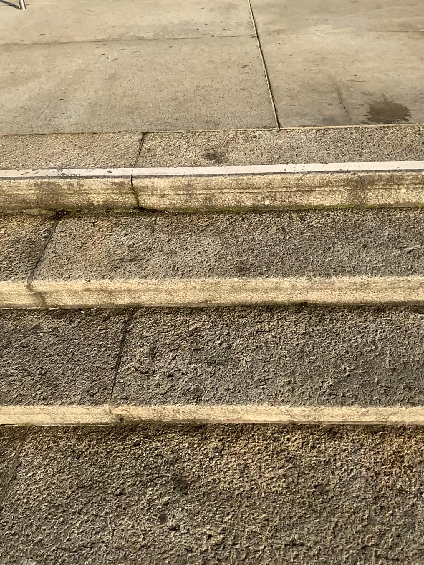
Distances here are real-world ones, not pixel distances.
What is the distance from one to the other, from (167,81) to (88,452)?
5.53 feet

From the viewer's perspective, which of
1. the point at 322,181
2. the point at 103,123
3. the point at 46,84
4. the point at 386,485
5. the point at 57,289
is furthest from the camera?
the point at 46,84

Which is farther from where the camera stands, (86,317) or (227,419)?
(86,317)

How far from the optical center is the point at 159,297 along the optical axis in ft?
4.28

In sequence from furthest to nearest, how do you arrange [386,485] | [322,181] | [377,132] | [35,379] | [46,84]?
1. [46,84]
2. [377,132]
3. [322,181]
4. [35,379]
5. [386,485]

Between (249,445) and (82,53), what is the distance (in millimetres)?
2433

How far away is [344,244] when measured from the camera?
137cm

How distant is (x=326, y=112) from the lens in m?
1.78

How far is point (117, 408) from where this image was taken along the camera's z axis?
1.13 metres

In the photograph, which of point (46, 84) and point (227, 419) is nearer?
point (227, 419)

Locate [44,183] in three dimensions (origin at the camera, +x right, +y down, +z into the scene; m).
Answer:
(-0.52, -0.29, 1.45)

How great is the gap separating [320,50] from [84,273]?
1931 mm

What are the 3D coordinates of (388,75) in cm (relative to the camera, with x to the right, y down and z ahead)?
(80, -91, 211)

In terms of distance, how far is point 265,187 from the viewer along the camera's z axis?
145cm

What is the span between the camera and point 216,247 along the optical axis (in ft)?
4.51

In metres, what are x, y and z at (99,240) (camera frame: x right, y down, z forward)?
(-0.34, -0.11, 1.42)

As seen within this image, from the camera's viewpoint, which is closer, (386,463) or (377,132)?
(386,463)

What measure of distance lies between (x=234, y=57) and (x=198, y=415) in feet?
6.64

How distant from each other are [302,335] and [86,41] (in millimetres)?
2529

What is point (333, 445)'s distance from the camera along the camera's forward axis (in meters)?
1.16

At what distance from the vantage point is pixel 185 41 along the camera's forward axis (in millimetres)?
2789

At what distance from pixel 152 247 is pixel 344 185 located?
0.62m

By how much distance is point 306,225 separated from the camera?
1451 millimetres
